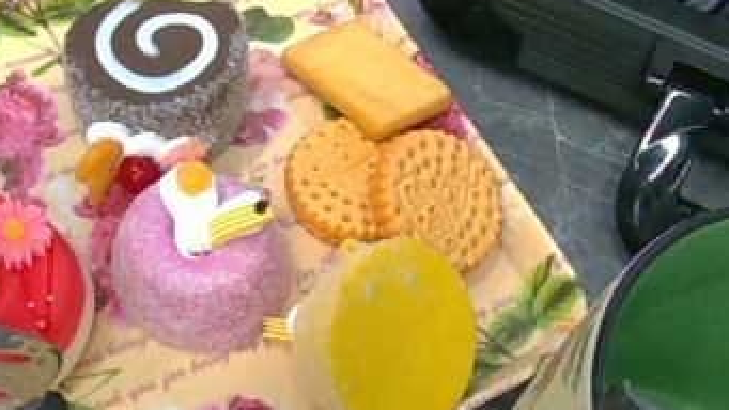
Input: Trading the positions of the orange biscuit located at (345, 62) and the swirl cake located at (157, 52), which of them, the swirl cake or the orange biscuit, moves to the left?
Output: The orange biscuit
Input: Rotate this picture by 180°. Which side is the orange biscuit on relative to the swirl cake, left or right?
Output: Left
